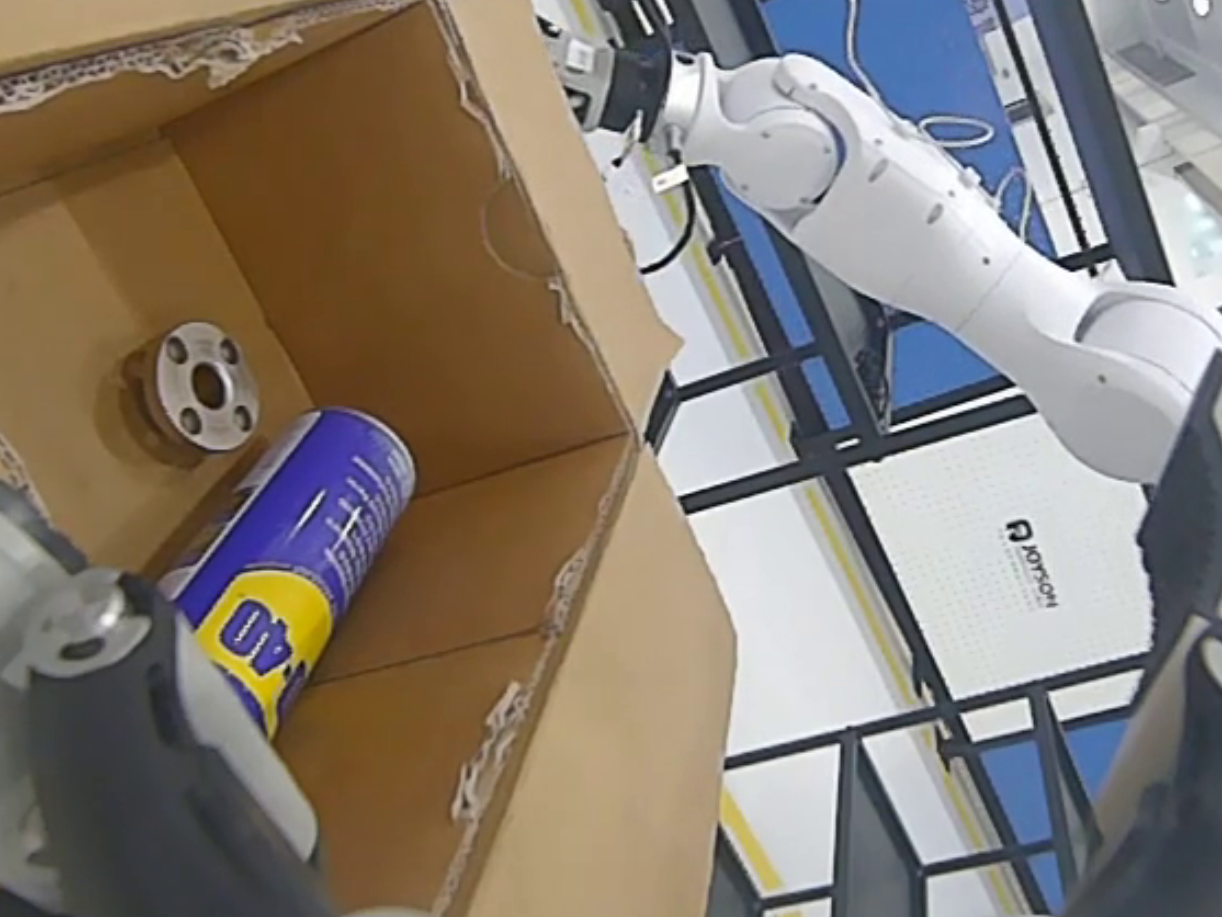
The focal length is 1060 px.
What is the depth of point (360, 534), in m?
0.422
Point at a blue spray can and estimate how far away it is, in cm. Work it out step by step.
Pixel: (292, 567)
Opposite edges: (229, 519), (352, 596)
Size in pixels = sqrt((352 - 229)**2 + (596 - 519)**2) = 145 px
Real size ~ 5.4 cm
Depth = focal length * real size / size in pixels = 1060 * 5.4 / 145 = 39.5 cm
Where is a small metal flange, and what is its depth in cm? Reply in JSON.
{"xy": [194, 387], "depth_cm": 43.7}
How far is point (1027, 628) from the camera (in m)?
3.486
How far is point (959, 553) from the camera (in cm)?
342.4
